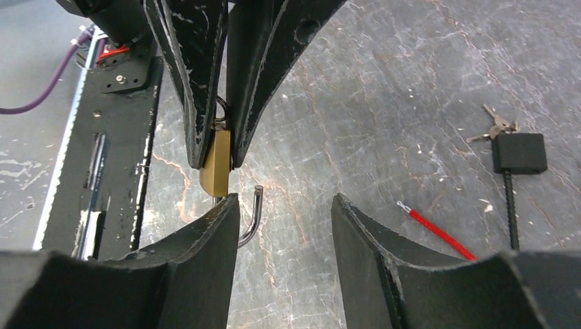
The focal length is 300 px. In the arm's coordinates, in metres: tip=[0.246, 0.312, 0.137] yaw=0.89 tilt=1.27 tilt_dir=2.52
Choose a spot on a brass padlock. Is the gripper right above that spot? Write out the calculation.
Brass padlock: pixel (214, 171)
Going straight down, the gripper lands at: (314, 235)
Gap right in the image ~ -0.027 m
Gap up in the image ~ 0.006 m
Image right, in the arm's axes = (cos(yaw), sin(yaw)) = (cos(0.89), sin(0.89)) = (0.629, 0.777)
Image up, in the arm's axes = (-sin(yaw), cos(yaw)) = (-0.777, 0.629)
Move = gap right * image right + gap up * image up = -0.027 * (0.629, 0.777) + 0.006 * (-0.777, 0.629) = (-0.022, -0.017) m
New position = tip + move = (0.246, 0.312) + (-0.022, -0.017) = (0.224, 0.295) m
Distance to move = sqrt((-0.022)**2 + (-0.017)**2) = 0.028 m
Lined up (within 0.02 m)? 0.028 >= 0.02, so no
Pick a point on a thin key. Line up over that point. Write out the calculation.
Thin key: pixel (501, 123)
Going straight down, the gripper lands at: (314, 235)
Gap right in the image ~ 0.172 m
Gap up in the image ~ 0.093 m
Image right, in the arm's axes = (cos(yaw), sin(yaw)) = (cos(0.89), sin(0.89)) = (0.629, 0.777)
Image up, in the arm's axes = (-sin(yaw), cos(yaw)) = (-0.777, 0.629)
Move = gap right * image right + gap up * image up = 0.172 * (0.629, 0.777) + 0.093 * (-0.777, 0.629) = (0.036, 0.192) m
New position = tip + move = (0.246, 0.312) + (0.036, 0.192) = (0.282, 0.504) m
Distance to move = sqrt(0.036**2 + 0.192**2) = 0.195 m
Already lined up (within 0.02 m)? 0.195 >= 0.02, so no
